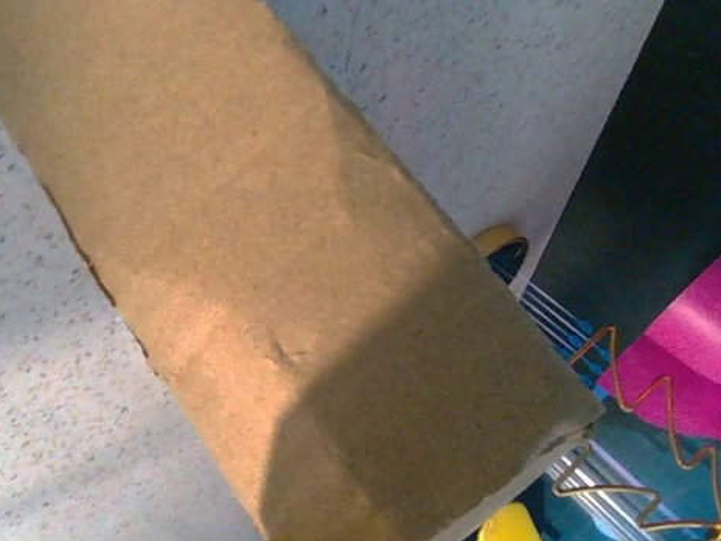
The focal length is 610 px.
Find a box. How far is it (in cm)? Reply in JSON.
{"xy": [254, 283], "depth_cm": 9.6}
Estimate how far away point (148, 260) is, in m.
0.10
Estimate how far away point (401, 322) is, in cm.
8.9
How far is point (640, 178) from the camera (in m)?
0.52
